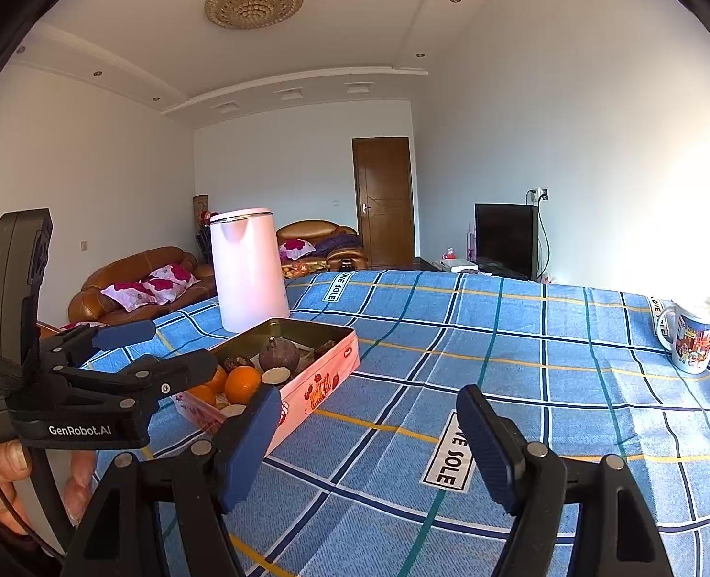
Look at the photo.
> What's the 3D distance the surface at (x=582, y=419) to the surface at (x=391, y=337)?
11.4 in.
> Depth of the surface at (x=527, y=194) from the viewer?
62.2 in.
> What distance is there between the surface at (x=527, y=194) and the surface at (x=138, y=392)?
79.1 in.
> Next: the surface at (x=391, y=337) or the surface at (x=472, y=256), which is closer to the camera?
The surface at (x=391, y=337).
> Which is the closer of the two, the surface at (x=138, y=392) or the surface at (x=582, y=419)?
The surface at (x=138, y=392).
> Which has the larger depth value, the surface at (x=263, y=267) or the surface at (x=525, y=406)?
The surface at (x=263, y=267).
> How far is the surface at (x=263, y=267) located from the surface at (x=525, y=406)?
17.7 in.
